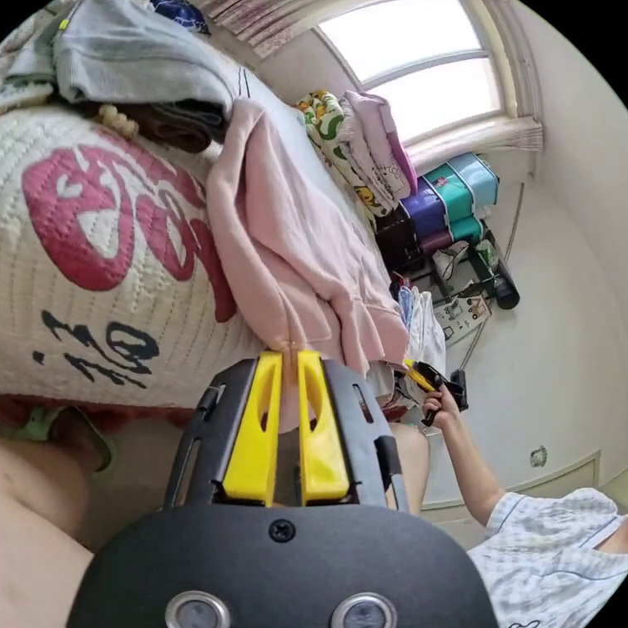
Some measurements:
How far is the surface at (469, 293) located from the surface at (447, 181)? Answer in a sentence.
The actual distance between the surface at (469, 293) and the surface at (447, 181) is close to 1.19 m.
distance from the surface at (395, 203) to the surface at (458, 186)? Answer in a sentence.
The straight-line distance between the surface at (395, 203) and the surface at (458, 186) is 0.93 m.
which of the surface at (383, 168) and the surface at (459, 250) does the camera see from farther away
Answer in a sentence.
From the camera's viewpoint, the farther of the surface at (383, 168) and the surface at (459, 250) is the surface at (459, 250).
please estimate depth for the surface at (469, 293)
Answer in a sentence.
Along the camera's viewing axis, the surface at (469, 293) is 2.26 m out.
